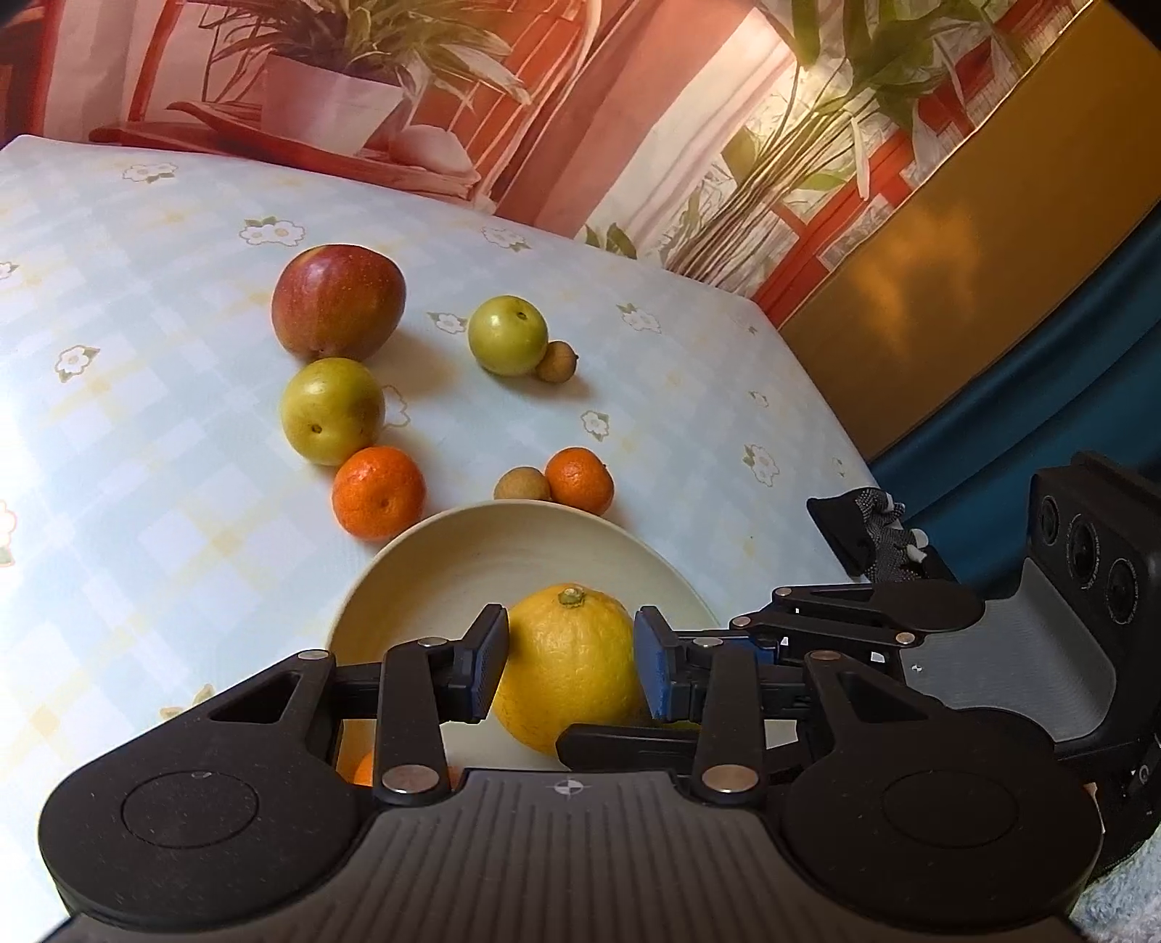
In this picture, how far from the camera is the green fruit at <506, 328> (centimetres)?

The green fruit at <506, 328> sits 29.4 centimetres from the camera.

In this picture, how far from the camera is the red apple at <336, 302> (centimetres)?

The red apple at <336, 302> sits 22.3 centimetres from the camera.

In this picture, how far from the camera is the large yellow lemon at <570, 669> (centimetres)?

The large yellow lemon at <570, 669> sits 14.6 centimetres from the camera.

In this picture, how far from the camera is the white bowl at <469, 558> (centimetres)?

The white bowl at <469, 558> sits 22.7 centimetres from the camera.

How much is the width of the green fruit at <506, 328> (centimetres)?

Width-wise, the green fruit at <506, 328> comes in at 4.6 centimetres.

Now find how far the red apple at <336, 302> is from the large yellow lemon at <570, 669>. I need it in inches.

The 3D distance between the large yellow lemon at <570, 669> and the red apple at <336, 302> comes to 7.5 inches.

